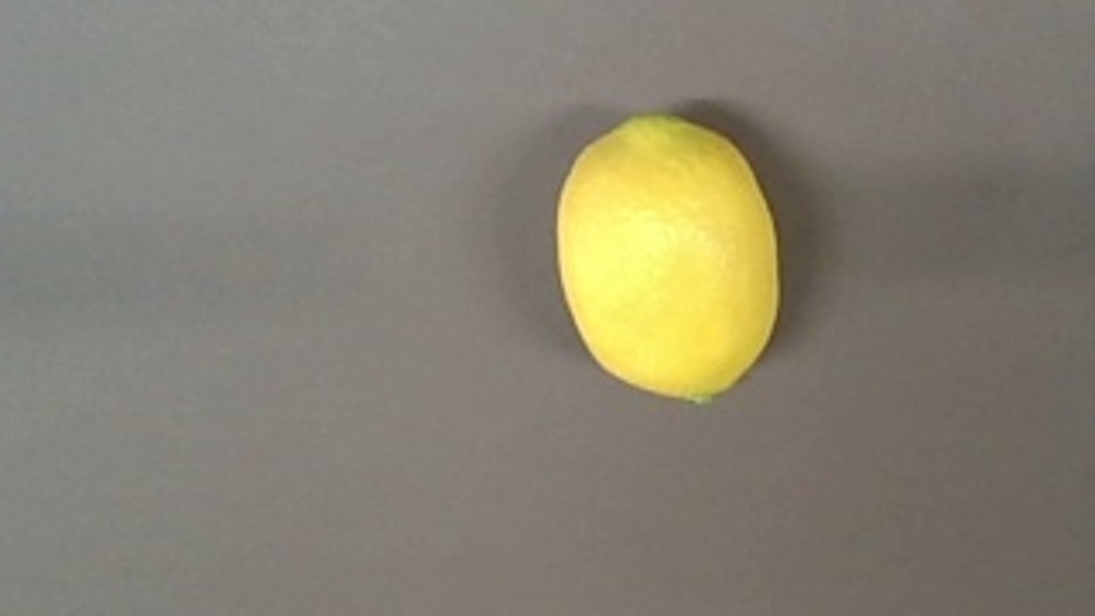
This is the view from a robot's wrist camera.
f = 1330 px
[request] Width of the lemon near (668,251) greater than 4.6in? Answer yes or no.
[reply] no
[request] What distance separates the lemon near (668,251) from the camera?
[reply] 14.1in
